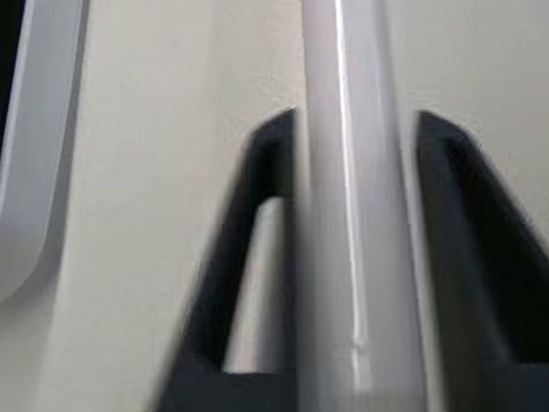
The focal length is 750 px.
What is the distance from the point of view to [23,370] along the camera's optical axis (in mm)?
133

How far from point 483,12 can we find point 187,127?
64 millimetres

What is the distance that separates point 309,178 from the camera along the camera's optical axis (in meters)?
0.118

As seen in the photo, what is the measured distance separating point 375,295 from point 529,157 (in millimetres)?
48

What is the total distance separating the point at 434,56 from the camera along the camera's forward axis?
5.74 inches

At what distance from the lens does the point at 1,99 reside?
4.90 inches

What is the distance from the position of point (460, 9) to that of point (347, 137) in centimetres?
4.9

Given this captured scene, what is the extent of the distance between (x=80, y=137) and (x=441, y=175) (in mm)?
76

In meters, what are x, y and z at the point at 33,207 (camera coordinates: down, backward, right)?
(0.000, -0.130, -0.041)

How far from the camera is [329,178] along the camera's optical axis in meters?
0.116

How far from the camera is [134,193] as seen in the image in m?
0.143

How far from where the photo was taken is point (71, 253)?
0.460ft

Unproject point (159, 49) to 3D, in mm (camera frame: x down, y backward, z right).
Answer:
(-33, -156, -24)

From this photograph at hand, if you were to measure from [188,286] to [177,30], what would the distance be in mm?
56

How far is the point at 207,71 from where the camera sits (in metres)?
0.152

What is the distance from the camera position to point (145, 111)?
0.150m

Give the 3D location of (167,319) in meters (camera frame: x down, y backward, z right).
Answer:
(0.020, -0.133, -0.018)
